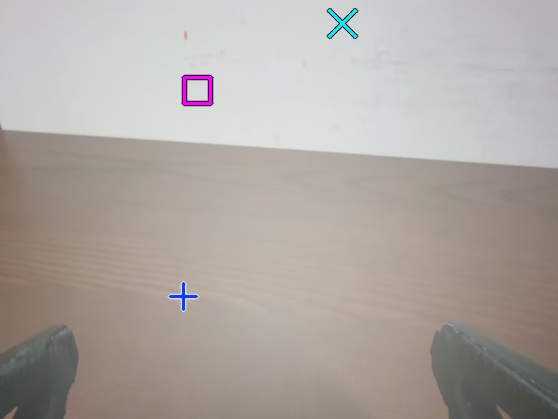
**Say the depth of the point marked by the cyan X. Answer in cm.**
51.3 cm

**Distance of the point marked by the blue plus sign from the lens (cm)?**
33.2 cm

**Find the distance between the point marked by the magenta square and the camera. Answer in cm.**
57.0 cm

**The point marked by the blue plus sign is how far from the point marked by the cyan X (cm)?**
41.1 cm

